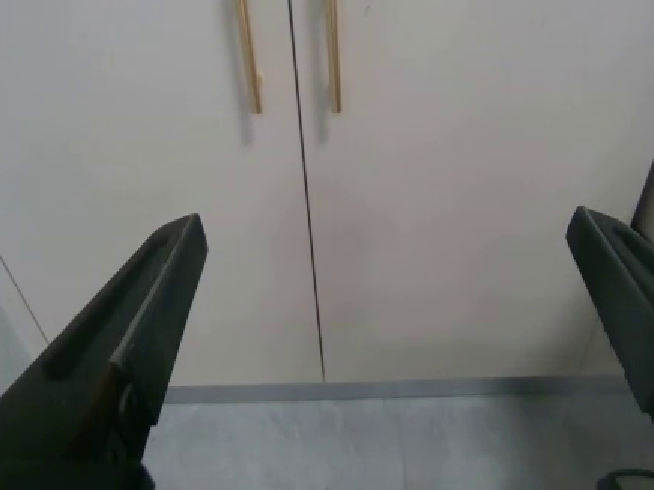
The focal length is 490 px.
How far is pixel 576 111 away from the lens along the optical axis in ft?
1.709

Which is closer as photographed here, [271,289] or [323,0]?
[323,0]

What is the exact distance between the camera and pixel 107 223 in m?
0.627

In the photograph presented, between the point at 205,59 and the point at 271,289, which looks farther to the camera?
the point at 271,289

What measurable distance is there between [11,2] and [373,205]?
41.3 cm

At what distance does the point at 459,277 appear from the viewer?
26.13 inches

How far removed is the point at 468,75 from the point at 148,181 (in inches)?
14.86

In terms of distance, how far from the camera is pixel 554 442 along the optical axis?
820mm

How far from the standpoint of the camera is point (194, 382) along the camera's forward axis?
0.813 metres

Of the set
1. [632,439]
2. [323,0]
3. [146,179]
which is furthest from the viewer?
[632,439]

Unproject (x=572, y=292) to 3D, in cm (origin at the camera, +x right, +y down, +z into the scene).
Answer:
(34.5, 6.7, 67.4)

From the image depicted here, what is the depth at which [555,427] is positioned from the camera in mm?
837

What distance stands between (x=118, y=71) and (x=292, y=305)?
1.191ft

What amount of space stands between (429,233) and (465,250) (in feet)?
0.187

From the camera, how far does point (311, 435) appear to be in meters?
0.863

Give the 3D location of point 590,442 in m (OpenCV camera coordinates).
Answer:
(0.450, 0.338, 0.812)

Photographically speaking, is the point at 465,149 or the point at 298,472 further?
the point at 298,472

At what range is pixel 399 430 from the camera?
2.814 ft

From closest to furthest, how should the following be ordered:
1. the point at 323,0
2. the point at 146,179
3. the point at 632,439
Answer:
the point at 323,0 → the point at 146,179 → the point at 632,439

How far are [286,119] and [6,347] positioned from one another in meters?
0.542

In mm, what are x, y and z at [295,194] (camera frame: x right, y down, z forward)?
(-37, -60, 594)

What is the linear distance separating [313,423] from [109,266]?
0.443 m

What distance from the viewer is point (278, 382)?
0.809 metres
